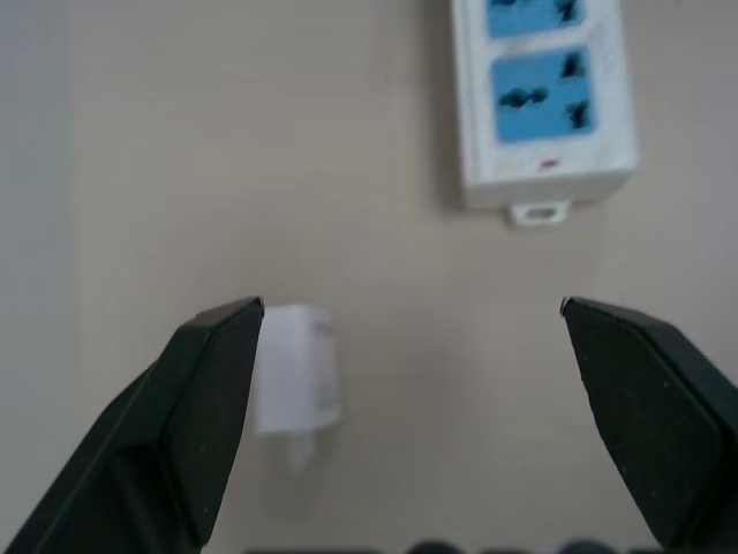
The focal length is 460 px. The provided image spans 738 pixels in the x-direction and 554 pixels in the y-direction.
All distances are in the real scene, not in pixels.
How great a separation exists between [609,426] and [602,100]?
4.41 inches

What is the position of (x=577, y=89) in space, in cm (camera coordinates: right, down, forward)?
(7.0, -6.3, 15.1)

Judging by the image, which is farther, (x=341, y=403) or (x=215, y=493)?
(x=341, y=403)

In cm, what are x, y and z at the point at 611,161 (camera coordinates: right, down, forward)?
(7.9, -3.8, 14.7)

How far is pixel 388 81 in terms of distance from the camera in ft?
0.69

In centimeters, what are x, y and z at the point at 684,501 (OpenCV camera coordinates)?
(4.6, 3.2, 6.5)

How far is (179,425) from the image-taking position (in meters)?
0.06

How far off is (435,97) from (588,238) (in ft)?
0.29

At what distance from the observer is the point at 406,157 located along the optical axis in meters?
0.20

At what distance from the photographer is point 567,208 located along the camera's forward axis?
175mm

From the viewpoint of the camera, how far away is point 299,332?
172 mm

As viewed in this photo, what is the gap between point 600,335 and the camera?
8.9cm

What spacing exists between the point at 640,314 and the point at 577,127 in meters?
0.09

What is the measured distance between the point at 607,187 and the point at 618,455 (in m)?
0.11

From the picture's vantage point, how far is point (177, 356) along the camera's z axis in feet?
0.23

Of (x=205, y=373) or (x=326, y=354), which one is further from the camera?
(x=326, y=354)

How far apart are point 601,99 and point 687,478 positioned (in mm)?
126

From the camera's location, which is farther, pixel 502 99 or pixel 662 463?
pixel 502 99

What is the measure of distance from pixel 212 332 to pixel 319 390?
100 mm

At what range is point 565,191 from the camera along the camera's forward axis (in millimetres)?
162

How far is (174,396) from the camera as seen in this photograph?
6.4cm
